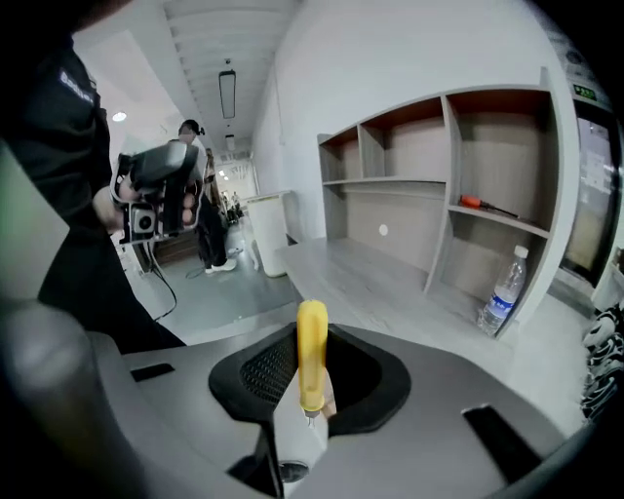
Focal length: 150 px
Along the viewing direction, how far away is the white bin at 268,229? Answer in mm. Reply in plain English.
In this image, the depth of the white bin at 268,229 is roughly 1204 mm.

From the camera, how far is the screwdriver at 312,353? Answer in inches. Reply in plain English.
The camera sees the screwdriver at 312,353 at a depth of 3 in.

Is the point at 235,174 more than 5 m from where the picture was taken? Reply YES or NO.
NO

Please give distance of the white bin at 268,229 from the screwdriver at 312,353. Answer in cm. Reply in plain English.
The distance separating the white bin at 268,229 and the screwdriver at 312,353 is roughly 120 cm.

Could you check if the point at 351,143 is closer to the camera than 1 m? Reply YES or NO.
YES

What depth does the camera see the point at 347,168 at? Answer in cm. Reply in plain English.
Looking through the camera, the point at 347,168 is about 70 cm away.

